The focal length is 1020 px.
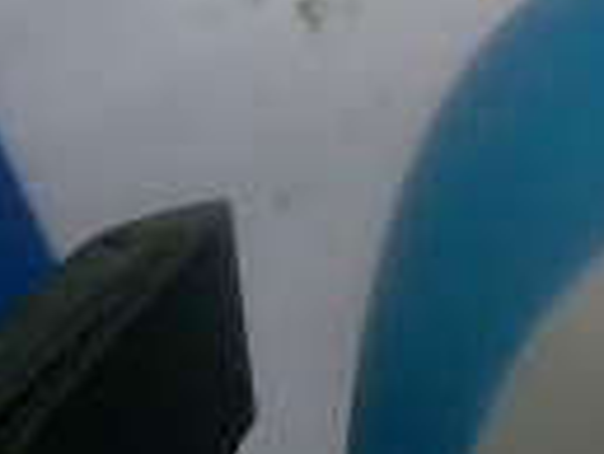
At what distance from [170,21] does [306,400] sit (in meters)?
0.090

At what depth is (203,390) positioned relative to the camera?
0.323 feet

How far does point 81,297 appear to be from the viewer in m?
0.088

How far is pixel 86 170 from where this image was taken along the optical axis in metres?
0.246

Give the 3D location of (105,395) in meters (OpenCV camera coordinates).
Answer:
(-0.013, 0.012, 0.080)

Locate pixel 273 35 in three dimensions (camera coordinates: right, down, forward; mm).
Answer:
(-5, -43, 236)

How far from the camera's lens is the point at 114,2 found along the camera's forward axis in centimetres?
24.5

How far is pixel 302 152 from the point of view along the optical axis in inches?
9.22

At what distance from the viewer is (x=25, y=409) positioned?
72 millimetres

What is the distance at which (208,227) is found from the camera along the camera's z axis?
0.101 m

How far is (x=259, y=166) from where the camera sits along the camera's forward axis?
237 mm

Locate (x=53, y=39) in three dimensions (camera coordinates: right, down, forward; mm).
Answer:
(-53, -42, 248)

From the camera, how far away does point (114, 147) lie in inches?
9.63
